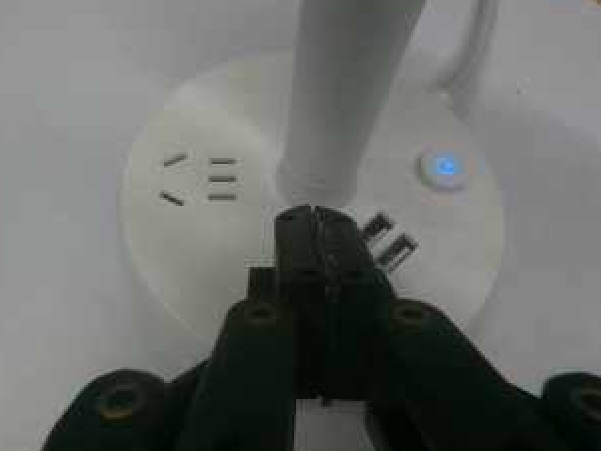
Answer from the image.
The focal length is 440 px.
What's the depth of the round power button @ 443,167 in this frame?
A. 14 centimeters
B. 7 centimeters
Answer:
A
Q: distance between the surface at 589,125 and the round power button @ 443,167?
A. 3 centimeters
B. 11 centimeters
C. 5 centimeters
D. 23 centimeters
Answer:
B
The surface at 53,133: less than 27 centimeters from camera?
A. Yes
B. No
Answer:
A
